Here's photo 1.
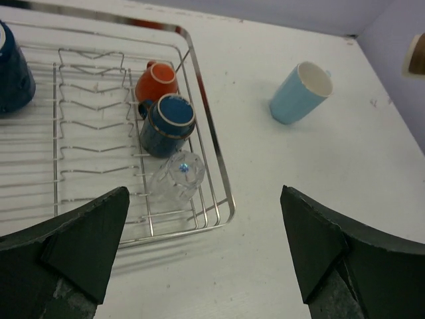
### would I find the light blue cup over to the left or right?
right

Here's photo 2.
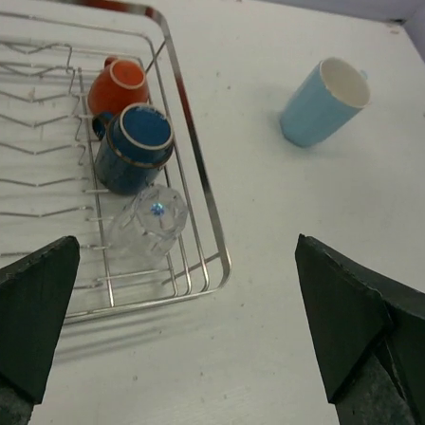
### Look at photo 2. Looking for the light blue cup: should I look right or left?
right

